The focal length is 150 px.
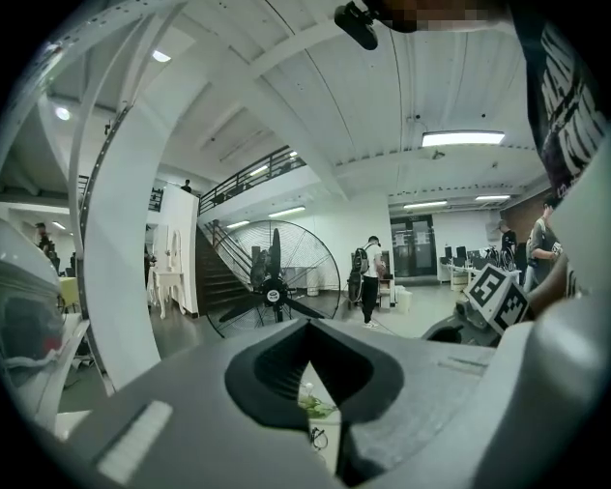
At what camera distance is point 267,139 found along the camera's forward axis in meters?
4.802

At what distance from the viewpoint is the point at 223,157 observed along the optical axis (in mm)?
5540

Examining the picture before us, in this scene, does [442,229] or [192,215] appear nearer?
[192,215]

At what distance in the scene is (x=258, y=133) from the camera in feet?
14.852

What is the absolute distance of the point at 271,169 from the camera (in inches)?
134.34

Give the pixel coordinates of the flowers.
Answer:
(311,405)

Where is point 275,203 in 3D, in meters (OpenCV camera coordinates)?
(-0.795, -1.076, 3.692)

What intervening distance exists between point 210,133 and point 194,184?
7.492 feet

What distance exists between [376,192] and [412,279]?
12.335 ft

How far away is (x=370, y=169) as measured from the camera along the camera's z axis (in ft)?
7.345

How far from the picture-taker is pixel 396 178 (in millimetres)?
2771

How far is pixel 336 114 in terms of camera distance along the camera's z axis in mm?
1383

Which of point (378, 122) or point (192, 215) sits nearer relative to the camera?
point (378, 122)

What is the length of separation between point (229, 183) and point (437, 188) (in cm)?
622.2

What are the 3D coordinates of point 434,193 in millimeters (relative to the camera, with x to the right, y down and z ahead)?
(3592, -1427, 3162)

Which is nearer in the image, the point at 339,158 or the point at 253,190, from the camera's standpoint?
the point at 339,158

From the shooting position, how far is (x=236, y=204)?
372.0cm

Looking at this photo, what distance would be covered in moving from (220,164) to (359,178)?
20.487 feet
